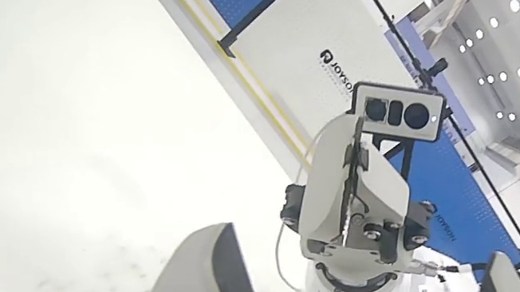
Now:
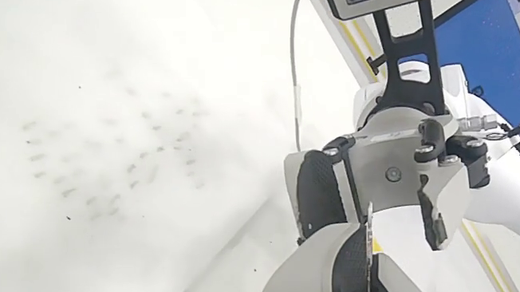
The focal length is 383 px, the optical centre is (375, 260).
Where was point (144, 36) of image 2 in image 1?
[137, 203]
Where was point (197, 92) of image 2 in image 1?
[178, 243]
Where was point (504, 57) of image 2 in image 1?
[451, 178]
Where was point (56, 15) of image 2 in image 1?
[68, 195]
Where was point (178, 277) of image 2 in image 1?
out of view
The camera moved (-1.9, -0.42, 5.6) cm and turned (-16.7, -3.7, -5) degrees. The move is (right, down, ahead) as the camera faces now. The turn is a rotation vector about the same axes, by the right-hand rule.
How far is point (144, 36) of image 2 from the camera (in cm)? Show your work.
In image 1: (137, 203)
Lens distortion: too large to triangulate
Depth by eye ≈ 27.0 cm
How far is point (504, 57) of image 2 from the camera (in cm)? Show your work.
In image 1: (451, 178)
Lens distortion: small
Corrected for the turn = (451, 178) rotated by (16.7, 3.7, 5) degrees = (501, 57)
Disparity in x = 501 - 504 = -3 px, too small to triangulate
Depth by eye ≈ 272.9 cm
